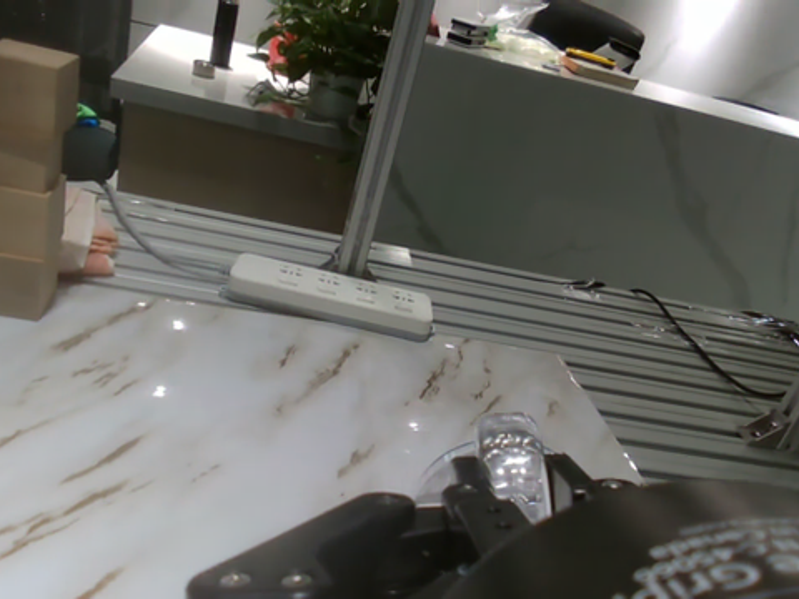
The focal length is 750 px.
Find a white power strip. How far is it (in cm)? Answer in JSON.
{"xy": [302, 290], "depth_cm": 79.9}
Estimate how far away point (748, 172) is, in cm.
199.8
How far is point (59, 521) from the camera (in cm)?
48.4
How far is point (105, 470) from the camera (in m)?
0.532
